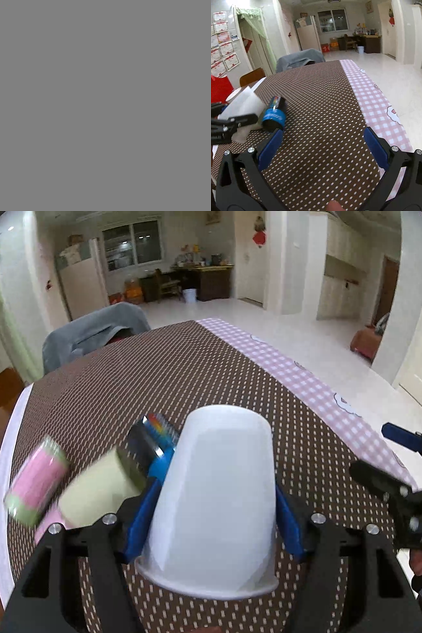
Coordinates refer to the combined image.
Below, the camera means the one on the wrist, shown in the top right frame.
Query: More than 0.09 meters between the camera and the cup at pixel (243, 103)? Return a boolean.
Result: true
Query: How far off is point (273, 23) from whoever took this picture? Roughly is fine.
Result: 1.54 meters from the camera.
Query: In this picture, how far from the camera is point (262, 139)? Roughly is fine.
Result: Approximately 0.26 meters.
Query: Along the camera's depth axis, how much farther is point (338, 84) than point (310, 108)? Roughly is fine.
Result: It's 0.06 meters farther away.
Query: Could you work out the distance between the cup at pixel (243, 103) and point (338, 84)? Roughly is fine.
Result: My estimate is 0.33 meters.
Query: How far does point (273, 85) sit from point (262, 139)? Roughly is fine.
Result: 0.37 meters or so.
